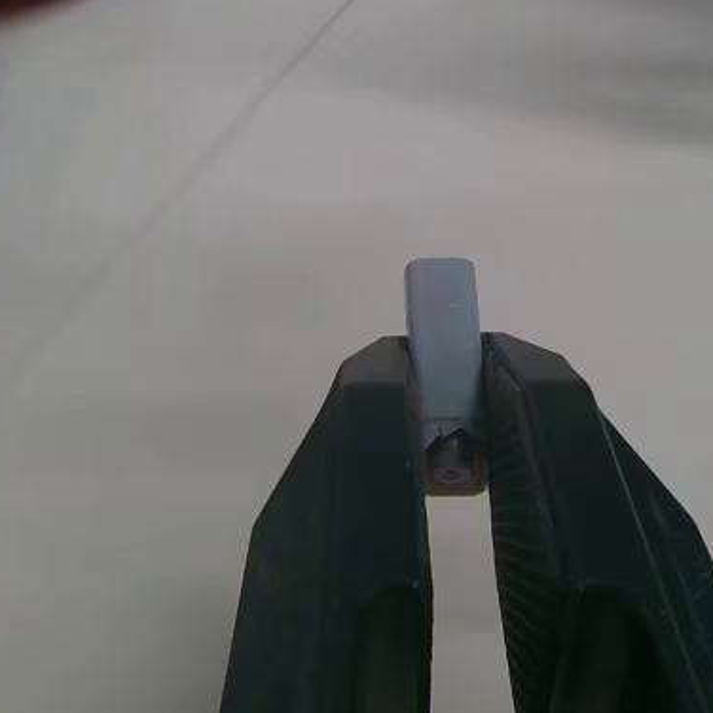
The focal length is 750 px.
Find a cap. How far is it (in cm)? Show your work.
Position in the image: (444, 342)
Edge pixels: (440, 258), (450, 496)
Size in pixels = √((450 − 440)² + (496 − 258)²) = 238 px
Physical size ≈ 3.0 cm
Distance from the camera = focal length × physical size ÷ size in pixels = 750 × 3.0 ÷ 238 = 9.5 cm
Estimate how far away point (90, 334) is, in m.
0.210
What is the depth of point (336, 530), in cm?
6.3
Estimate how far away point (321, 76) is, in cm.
29.2
